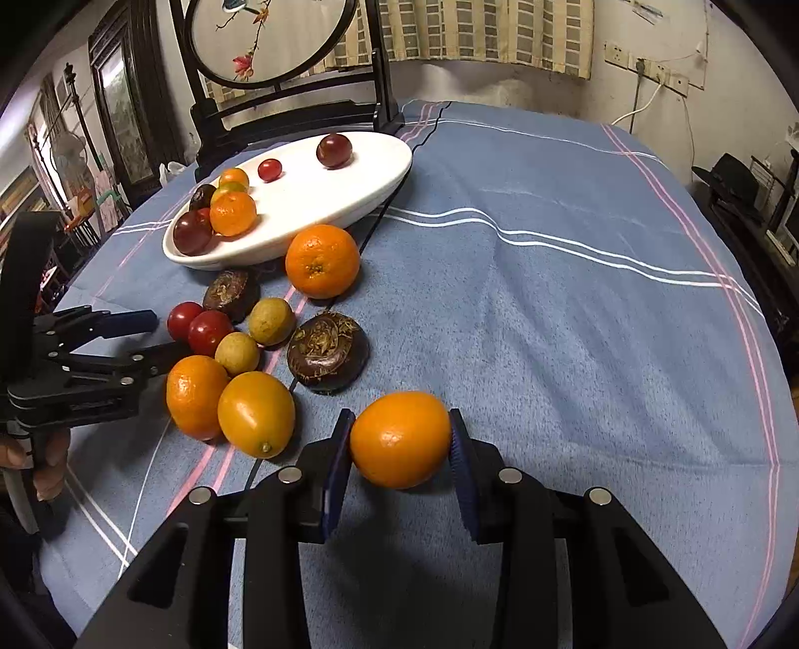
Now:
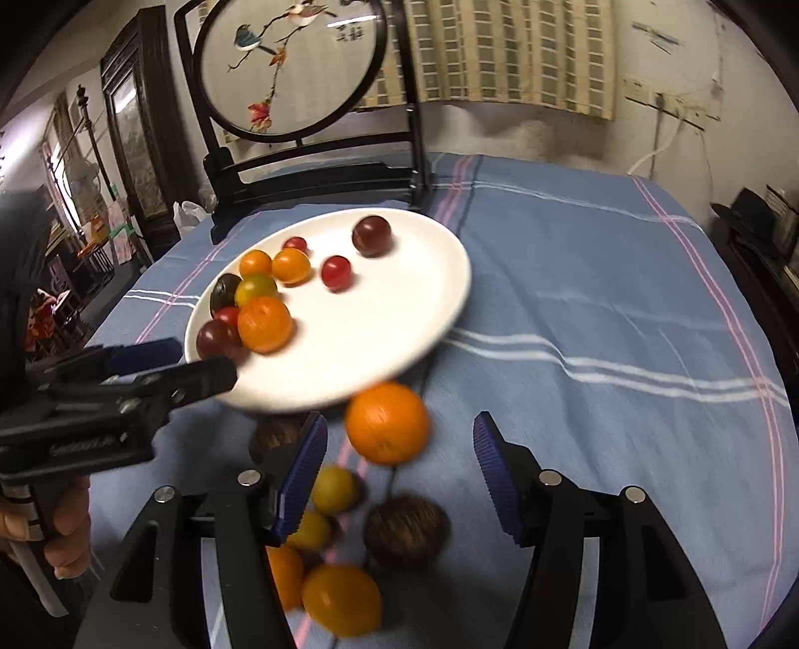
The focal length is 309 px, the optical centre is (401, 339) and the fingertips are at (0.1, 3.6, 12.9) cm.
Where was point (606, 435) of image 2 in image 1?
[540, 283]
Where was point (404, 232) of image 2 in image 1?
[363, 147]
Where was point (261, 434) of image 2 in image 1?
[217, 286]
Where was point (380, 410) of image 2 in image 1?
[315, 239]
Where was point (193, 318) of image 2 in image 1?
[172, 222]
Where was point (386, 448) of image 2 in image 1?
[318, 270]
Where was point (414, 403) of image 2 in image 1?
[348, 238]
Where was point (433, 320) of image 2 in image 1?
[375, 190]
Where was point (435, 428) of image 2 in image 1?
[369, 272]
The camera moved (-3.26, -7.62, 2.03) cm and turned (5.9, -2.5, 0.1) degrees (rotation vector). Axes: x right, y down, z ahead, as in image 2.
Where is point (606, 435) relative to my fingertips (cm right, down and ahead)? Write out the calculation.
Same point in image 1: (540, 283)
Lens distortion: too large to triangulate
Depth by eye ≈ 15.5 cm
Right of the camera ≈ 12.9 cm
Down from the camera ≈ 6.0 cm
From the fingertips = (right, down, depth) - fingertips = (12.9, 6.0, 15.5) - (0.1, 3.6, 12.9) = (12.8, 2.4, 2.6) cm
If I closed now, would that point be between the fingertips? no
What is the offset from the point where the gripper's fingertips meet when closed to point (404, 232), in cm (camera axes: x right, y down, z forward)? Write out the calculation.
Same point in image 1: (363, 147)
Lens distortion: too large to triangulate
Depth by eye ≈ 30.2 cm
Right of the camera ≈ 0.4 cm
Down from the camera ≈ -10.9 cm
From the fingertips = (right, down, depth) - fingertips = (0.4, -10.9, 30.2) - (0.1, 3.6, 12.9) = (0.3, -14.5, 17.3) cm
If I closed now, would that point be between the fingertips? no
